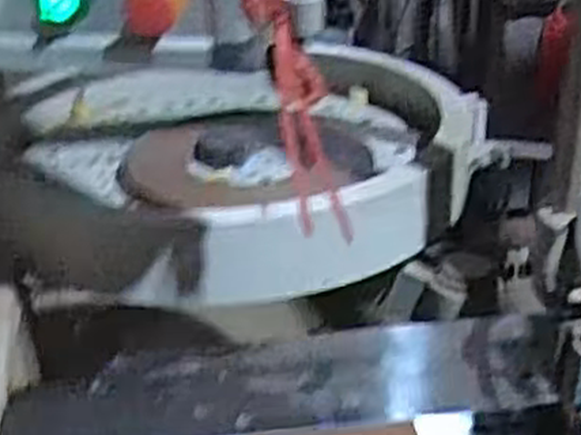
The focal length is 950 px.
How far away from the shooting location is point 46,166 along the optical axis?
4.321 feet

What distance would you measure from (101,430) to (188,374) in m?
0.098

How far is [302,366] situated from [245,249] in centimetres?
18.0

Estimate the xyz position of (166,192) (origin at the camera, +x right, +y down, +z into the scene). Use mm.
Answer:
(-162, -33, 1236)

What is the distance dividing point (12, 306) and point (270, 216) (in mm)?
296

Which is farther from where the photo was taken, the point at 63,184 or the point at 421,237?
the point at 63,184

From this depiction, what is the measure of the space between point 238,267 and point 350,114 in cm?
52.2

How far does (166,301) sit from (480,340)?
1.117 ft

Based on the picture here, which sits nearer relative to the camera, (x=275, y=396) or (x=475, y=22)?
(x=275, y=396)

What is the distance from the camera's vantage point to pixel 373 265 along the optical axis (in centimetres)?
109.7

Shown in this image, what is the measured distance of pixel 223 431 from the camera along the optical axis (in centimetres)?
80.5

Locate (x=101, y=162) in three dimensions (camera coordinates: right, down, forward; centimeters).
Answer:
(-26.3, -7.6, 131.6)

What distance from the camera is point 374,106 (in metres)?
1.493

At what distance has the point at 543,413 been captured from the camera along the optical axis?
82.6 cm

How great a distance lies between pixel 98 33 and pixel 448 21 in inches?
71.79

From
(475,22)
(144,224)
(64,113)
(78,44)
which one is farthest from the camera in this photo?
(475,22)

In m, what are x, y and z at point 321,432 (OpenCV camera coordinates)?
(0.027, 0.185, 0.810)

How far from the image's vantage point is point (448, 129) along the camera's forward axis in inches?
46.52

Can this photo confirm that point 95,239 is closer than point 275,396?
No

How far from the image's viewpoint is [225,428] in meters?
0.807

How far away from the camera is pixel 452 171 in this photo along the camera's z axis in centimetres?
116.0

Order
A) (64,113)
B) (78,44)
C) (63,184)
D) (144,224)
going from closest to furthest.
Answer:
(78,44)
(144,224)
(63,184)
(64,113)

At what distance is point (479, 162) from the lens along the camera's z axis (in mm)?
1264
